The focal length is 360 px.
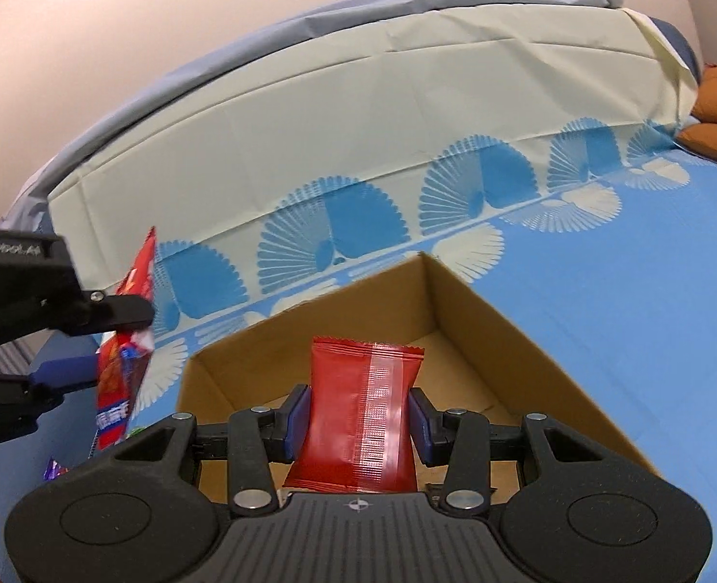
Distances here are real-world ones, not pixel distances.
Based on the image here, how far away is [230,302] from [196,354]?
0.28 meters

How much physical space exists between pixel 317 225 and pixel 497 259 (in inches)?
12.27

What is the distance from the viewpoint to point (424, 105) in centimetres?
59.8

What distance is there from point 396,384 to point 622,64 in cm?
105.2

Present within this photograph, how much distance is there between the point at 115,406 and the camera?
140mm

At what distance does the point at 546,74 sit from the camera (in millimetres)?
602

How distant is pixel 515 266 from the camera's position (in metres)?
0.52

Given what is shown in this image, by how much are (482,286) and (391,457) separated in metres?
0.43

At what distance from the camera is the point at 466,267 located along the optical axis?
562 mm

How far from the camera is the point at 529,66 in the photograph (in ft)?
1.95

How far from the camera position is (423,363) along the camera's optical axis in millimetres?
389

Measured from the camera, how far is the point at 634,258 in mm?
429

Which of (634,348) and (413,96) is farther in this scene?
(413,96)

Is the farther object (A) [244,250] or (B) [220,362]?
(A) [244,250]

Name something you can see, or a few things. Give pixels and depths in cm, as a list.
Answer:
- plain red packet [363,411]: 13.6 cm

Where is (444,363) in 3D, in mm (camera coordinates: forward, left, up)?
(378, -93, -77)

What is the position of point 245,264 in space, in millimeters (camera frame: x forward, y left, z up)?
(618, 199, 50)

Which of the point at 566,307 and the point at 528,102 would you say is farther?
the point at 528,102
